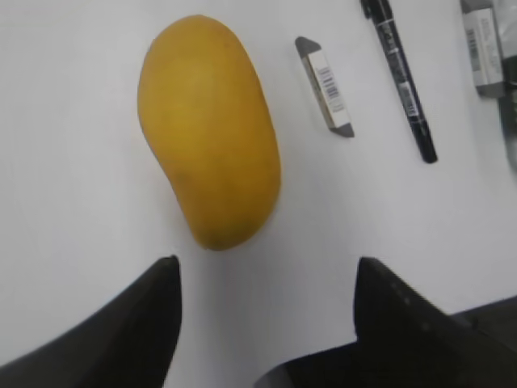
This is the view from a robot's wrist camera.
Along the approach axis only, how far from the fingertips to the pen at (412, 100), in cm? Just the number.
14.6
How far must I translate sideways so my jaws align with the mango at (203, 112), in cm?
2.8 left
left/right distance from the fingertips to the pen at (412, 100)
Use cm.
9.0 right
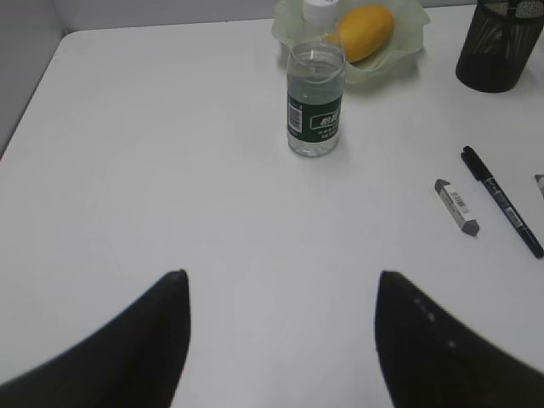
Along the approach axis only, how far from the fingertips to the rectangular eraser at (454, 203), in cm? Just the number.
27.8
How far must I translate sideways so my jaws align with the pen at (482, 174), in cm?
21.5 right
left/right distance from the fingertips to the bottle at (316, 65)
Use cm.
3.7 right
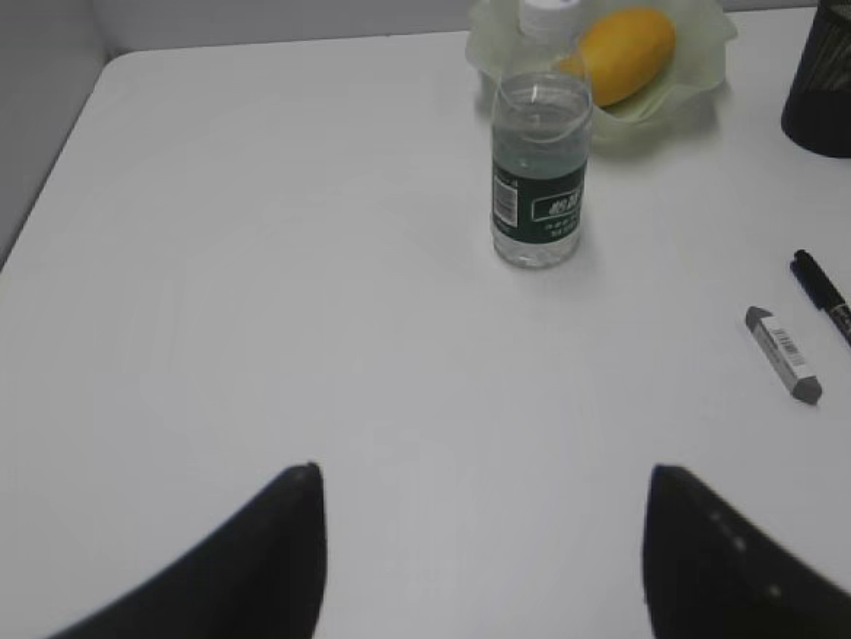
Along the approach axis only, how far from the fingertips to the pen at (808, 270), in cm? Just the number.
33.8
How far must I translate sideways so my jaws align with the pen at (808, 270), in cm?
21.0 right
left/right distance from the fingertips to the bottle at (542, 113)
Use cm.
3.7 right
